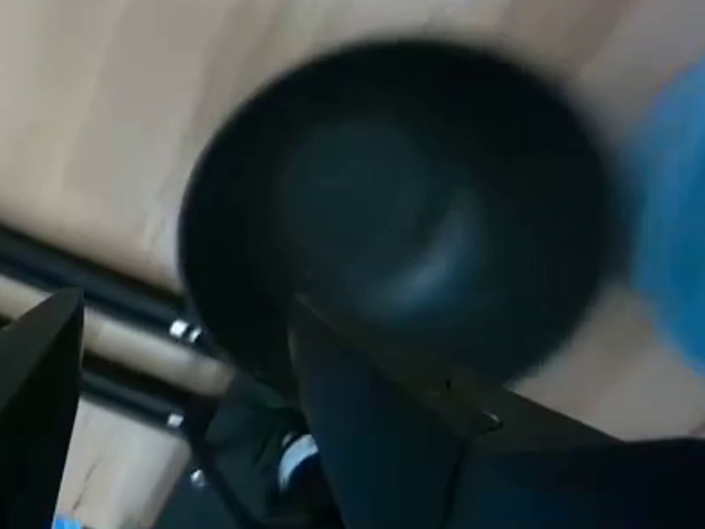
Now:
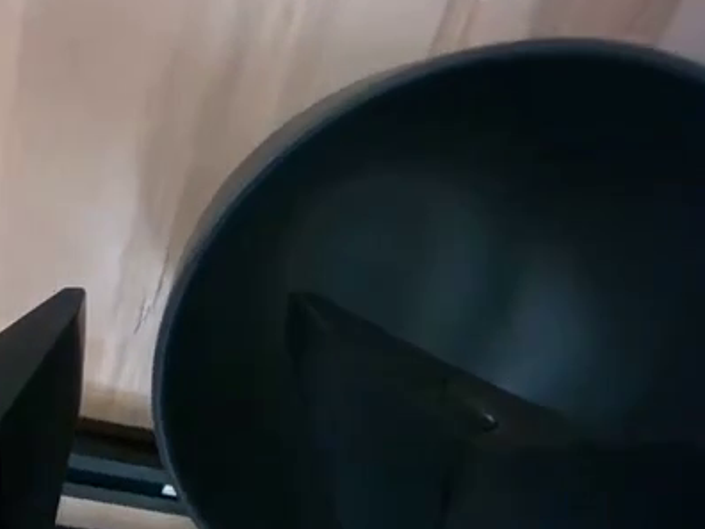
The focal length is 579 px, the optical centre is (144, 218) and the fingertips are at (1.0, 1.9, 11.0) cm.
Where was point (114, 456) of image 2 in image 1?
[147, 297]
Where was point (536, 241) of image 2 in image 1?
[460, 182]
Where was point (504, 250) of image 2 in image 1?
[441, 188]
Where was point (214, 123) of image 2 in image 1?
[253, 72]
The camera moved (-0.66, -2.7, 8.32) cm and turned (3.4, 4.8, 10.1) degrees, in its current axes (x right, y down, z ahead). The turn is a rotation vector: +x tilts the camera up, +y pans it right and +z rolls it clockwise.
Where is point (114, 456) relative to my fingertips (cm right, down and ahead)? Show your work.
In image 1: (147, 297)
Lens distortion: small
Corrected for the turn = (147, 297) rotated by (-3.4, -4.8, -10.1) degrees = (115, 335)
Disparity in y = 335 - 456 = -121 px
Pixels from centre = 335 - 218 = 117 px
Depth = (focal length * move down - pixels from centre * move ahead) / disparity = (579 * (-2.7) - 117 * 8.32) / (-121) = (-1563.3 - 973.44) / (-121) = -2536.74 / (-121) = 21.0 cm
Right of the camera = (x - centre x) * depth / focal length = (114 - 144) * 21.0 / 579 = -1.1 cm
Down from the camera = (y - centre y) * depth / focal length = (456 - 218) * 21.0 / 579 = 8.6 cm
Offset = (right, down, depth) - fingertips = (-1.1, 8.6, 21.0) - (1.0, 1.9, 11.0) = (-2.1, 6.7, 10.0) cm
Between the fingers? no
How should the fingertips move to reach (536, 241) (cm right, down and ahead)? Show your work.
In image 1: (460, 182)
Lens distortion: small
Corrected for the turn = (460, 182) rotated by (-3.4, -4.8, -10.1) degrees = (391, 169)
Disparity in x = 391 - 536 = -145 px
Pixels from centre = 391 - 144 = 247 px
Depth = (focal length * move right - pixels from centre * move ahead) / disparity = (579 * (-0.66) - 247 * 8.32) / (-145) = (-382.14 - 2055.04) / (-145) = -2437.18 / (-145) = 16.8 cm
Right of the camera = (x - centre x) * depth / focal length = (536 - 144) * 16.8 / 579 = 11.4 cm
Down from the camera = (y - centre y) * depth / focal length = (241 - 218) * 16.8 / 579 = 0.7 cm
Offset = (right, down, depth) - fingertips = (11.4, 0.7, 16.8) - (1.0, 1.9, 11.0) = (10.4, -1.2, 5.8) cm
Between the fingers? no
